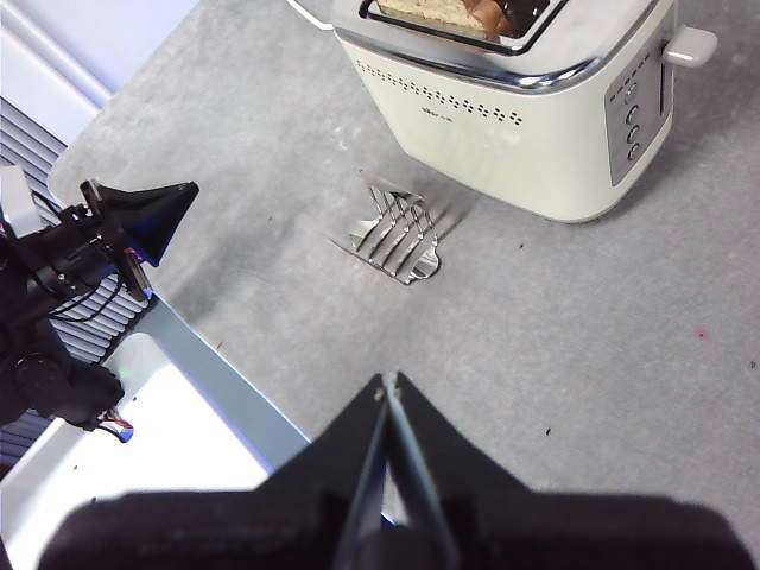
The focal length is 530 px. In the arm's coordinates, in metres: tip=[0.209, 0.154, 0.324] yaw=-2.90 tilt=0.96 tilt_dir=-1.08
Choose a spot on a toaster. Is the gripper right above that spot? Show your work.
Toaster: at (548, 115)
Going straight down, the gripper lands at: (536, 548)
Error right in the image: about 0.055 m
Error up in the image: about 0.235 m
Image right, in the arm's axes = (cos(yaw), sin(yaw)) = (cos(-2.90), sin(-2.90)) = (-0.971, -0.239)
Image up, in the arm's axes = (-sin(yaw), cos(yaw)) = (0.239, -0.971)
Move = error right * image right + error up * image up = 0.055 * (-0.971, -0.239) + 0.235 * (0.239, -0.971) = (0.003, -0.241) m
Target = tip + move = (0.209, 0.154) + (0.003, -0.241) = (0.212, -0.087) m
Distance to move = sqrt(0.003^2 + (-0.241)^2) = 0.241 m
Lined up (within 0.02 m)? 0.241 >= 0.02, so no
